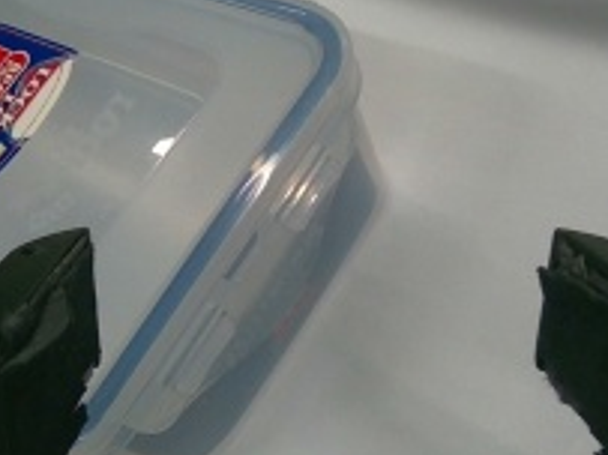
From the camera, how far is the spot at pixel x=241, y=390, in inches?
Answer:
7.6 inches, roughly.
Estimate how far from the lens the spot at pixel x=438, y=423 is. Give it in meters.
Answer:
Approximately 0.173 meters.
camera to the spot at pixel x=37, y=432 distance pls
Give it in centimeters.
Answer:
Depth: 7.3 centimeters.
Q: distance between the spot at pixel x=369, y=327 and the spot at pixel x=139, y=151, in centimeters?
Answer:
roughly 8.4 centimeters
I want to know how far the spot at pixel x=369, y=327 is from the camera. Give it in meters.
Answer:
The spot at pixel x=369, y=327 sits about 0.191 meters away.
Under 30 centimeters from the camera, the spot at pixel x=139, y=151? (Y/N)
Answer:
Y
